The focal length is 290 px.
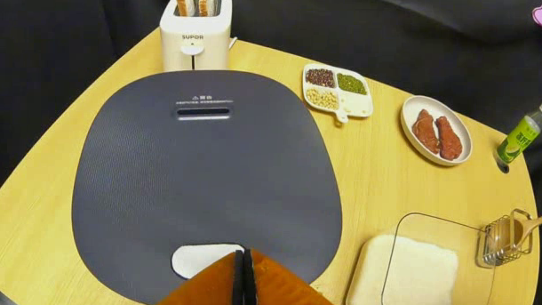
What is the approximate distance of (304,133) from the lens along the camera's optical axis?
218 mm

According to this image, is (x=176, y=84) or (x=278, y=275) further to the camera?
(x=176, y=84)

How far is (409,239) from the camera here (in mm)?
379

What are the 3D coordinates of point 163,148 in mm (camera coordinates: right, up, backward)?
(-76, 2, -191)

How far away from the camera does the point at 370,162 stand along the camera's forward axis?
46.8 cm

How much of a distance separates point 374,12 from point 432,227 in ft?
1.853

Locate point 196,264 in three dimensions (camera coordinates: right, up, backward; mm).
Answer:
(-42, -75, -150)

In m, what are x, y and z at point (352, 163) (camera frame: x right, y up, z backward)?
(0.136, -0.021, -0.462)

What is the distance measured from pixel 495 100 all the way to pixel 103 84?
1075mm

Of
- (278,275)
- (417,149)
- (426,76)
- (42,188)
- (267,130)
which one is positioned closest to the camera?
(278,275)

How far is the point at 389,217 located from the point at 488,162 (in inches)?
13.87

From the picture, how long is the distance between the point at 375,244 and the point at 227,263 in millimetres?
286

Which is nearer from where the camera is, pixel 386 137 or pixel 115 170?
pixel 115 170

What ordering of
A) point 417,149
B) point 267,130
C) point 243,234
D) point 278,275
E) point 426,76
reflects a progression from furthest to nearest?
point 426,76 > point 417,149 > point 267,130 > point 243,234 > point 278,275

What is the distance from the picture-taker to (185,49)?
38.7 centimetres

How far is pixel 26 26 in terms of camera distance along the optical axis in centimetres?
45.4

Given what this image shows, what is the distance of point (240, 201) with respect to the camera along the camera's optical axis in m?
0.181

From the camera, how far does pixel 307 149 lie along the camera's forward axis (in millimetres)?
211

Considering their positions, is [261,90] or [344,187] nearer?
[261,90]

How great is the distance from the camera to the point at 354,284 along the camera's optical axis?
1.032 feet

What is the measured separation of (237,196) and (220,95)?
3.80 inches

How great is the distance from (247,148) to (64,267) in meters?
0.302

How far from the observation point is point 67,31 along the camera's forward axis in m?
0.585
